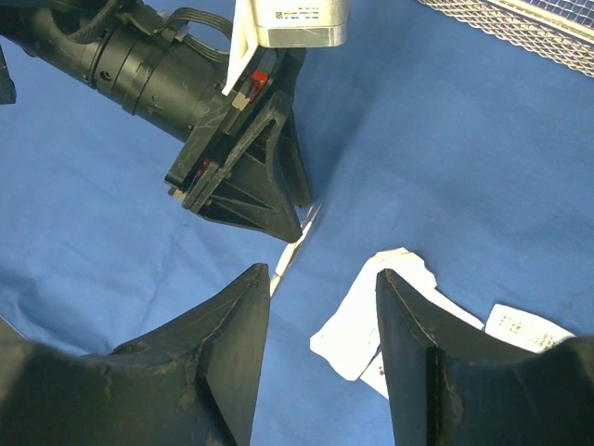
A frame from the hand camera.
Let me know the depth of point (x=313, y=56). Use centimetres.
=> 31.8cm
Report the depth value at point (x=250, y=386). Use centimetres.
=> 11.1cm
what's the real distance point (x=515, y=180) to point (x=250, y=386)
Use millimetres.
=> 235mm
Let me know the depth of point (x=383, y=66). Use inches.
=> 11.6in
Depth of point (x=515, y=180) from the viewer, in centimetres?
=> 26.4cm
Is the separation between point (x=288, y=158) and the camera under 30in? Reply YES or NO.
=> YES
